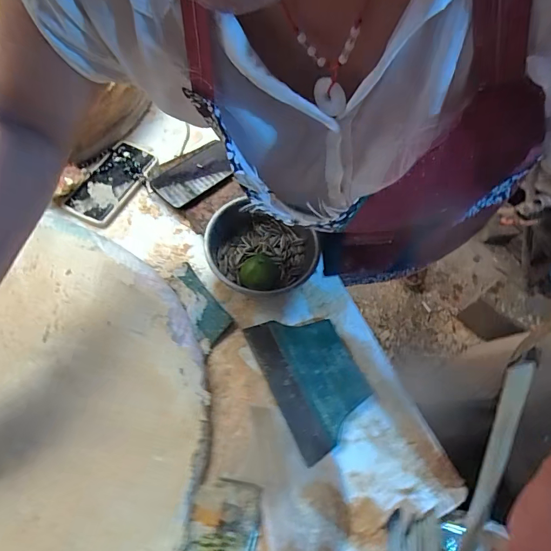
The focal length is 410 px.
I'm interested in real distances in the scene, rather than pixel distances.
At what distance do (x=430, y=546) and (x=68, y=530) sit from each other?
0.43m

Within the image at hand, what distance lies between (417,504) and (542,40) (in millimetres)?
507

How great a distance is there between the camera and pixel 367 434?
0.54 meters

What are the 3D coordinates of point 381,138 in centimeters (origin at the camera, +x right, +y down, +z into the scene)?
(7.0, -9.0, 26.7)

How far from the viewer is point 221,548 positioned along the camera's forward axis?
46.3 centimetres

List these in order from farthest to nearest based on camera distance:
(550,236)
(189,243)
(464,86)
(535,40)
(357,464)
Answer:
(550,236)
(189,243)
(357,464)
(464,86)
(535,40)

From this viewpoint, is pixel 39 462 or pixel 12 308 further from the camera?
pixel 12 308

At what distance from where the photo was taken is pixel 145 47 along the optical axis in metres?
0.28

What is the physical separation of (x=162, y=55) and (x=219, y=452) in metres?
0.44

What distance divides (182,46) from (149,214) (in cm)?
41.3

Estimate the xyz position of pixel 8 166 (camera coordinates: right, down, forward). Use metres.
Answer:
(-0.254, -0.103, 0.385)

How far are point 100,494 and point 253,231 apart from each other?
403mm

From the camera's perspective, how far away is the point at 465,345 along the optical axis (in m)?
1.36

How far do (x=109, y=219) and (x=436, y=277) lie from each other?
1.18m

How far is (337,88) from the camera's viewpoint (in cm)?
25.1

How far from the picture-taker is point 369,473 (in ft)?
1.69

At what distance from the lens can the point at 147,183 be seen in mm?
683

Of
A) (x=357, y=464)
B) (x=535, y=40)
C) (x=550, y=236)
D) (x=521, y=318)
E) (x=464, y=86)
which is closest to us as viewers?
(x=535, y=40)

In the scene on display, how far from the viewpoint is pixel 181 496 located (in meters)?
0.47

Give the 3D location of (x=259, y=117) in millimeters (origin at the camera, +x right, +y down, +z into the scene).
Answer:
(-12, -116, 297)

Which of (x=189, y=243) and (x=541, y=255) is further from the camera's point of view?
(x=541, y=255)

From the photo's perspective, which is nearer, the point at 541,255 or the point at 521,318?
the point at 521,318

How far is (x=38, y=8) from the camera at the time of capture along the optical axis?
281 millimetres
